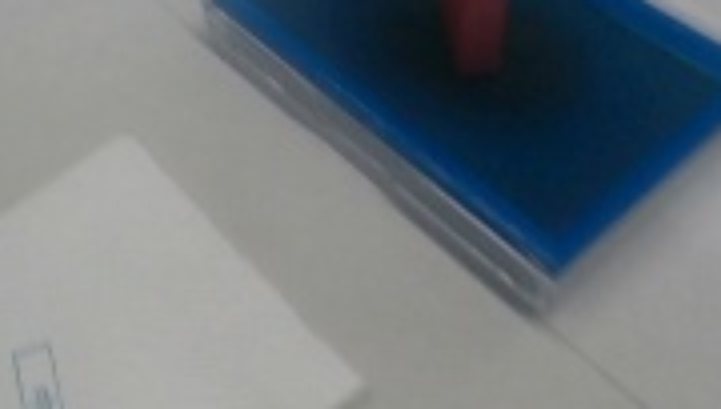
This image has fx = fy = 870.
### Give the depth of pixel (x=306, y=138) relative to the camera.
About 247mm

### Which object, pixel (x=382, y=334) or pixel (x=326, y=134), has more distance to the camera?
Pixel (x=326, y=134)

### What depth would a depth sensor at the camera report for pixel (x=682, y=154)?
About 220mm

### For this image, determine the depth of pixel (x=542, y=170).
About 219mm

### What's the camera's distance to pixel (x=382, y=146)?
About 230mm

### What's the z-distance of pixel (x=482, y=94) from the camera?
About 233mm

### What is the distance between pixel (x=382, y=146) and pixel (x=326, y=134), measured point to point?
About 22mm

